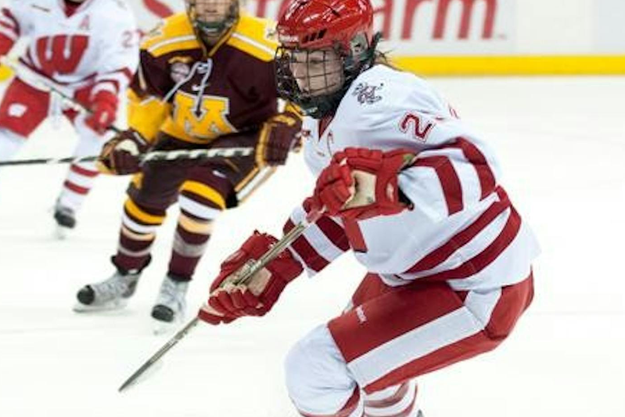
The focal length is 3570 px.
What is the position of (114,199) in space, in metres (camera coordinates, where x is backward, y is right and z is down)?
(-13.18, -0.73, -0.03)

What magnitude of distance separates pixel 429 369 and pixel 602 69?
50.3 feet

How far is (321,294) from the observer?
9812 mm

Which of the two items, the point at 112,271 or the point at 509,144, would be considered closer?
the point at 112,271

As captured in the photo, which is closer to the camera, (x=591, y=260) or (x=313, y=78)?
(x=313, y=78)

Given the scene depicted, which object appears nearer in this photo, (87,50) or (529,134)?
(87,50)

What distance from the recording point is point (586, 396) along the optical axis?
751 centimetres

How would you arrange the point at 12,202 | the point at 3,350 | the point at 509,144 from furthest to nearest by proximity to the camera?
1. the point at 509,144
2. the point at 12,202
3. the point at 3,350

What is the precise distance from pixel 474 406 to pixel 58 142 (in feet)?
28.7

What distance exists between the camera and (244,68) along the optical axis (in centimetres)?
891

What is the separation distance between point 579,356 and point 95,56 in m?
4.06

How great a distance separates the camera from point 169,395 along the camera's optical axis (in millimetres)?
7487

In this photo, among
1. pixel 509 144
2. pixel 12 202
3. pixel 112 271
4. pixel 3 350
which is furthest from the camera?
pixel 509 144

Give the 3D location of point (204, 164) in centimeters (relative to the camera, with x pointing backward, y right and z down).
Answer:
(-893, -27, -11)

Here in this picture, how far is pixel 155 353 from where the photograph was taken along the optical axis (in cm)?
758

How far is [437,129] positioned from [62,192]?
6229mm

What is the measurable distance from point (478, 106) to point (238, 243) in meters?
6.80

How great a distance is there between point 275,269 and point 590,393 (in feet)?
5.58

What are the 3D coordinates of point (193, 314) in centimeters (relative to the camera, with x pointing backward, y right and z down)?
(-935, -31, 28)

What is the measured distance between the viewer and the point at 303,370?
223 inches

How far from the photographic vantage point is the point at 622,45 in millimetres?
21046

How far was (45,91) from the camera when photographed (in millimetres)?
11912

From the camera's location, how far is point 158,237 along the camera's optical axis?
37.9 feet
